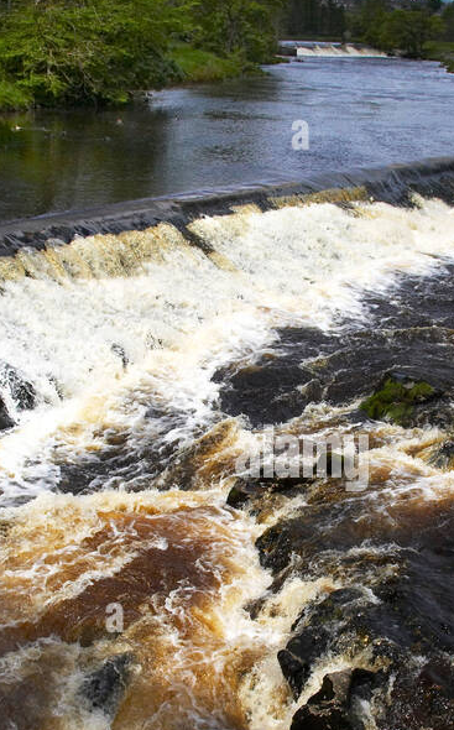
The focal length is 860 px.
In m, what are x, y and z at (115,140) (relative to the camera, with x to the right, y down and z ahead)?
(-3.53, -7.10, 30.21)

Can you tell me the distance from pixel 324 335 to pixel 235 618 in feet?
28.3

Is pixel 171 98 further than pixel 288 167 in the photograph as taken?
Yes

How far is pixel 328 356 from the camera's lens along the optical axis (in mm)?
15670

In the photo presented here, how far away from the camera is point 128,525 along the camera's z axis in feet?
34.7

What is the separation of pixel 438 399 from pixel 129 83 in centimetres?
3089

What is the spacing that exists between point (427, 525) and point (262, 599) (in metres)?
2.36

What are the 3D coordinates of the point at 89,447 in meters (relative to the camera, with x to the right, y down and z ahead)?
(-1.98, 1.24, 12.68)

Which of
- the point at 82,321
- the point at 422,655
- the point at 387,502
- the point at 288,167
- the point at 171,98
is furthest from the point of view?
the point at 171,98

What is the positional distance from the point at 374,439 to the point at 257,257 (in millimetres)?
8064

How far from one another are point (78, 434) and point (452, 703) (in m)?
7.44

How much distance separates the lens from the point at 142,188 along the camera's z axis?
74.7 feet

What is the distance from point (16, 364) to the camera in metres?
14.3

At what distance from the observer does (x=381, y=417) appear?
42.7 ft

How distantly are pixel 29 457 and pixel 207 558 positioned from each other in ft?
11.9

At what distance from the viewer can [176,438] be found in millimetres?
12874

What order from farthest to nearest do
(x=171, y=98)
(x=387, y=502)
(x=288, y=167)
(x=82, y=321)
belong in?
(x=171, y=98) → (x=288, y=167) → (x=82, y=321) → (x=387, y=502)

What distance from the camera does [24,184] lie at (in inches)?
885

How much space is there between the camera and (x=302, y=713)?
708 centimetres

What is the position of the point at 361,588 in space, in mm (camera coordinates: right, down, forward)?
(1434, 2379, 8824)

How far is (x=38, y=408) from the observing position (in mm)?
13733

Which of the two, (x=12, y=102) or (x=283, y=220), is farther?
(x=12, y=102)

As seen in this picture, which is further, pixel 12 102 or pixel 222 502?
pixel 12 102
